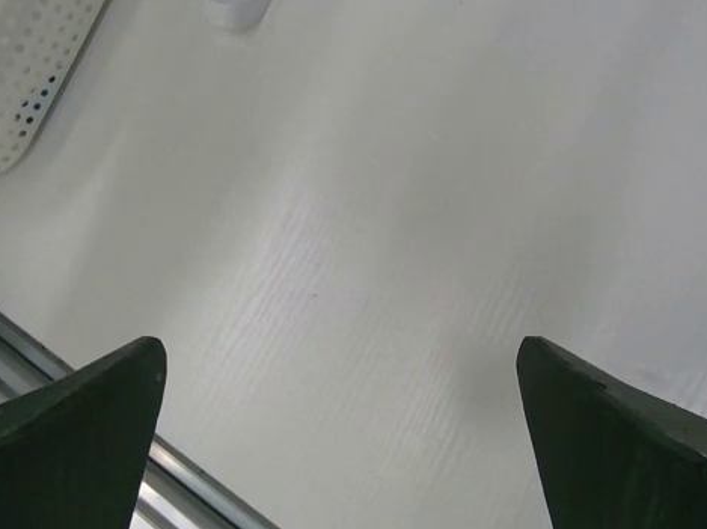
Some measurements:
please estimate depth for the surface at (302, 219)
Tell me briefly.
=> About 0.351 m.
From where this photo was taken, how far away is the surface at (362, 77)? Tell me briefly.
=> Roughly 0.349 m from the viewpoint.
distance from camera to the surface at (683, 226)? Answer in a sentence.
=> It's about 0.280 m away.
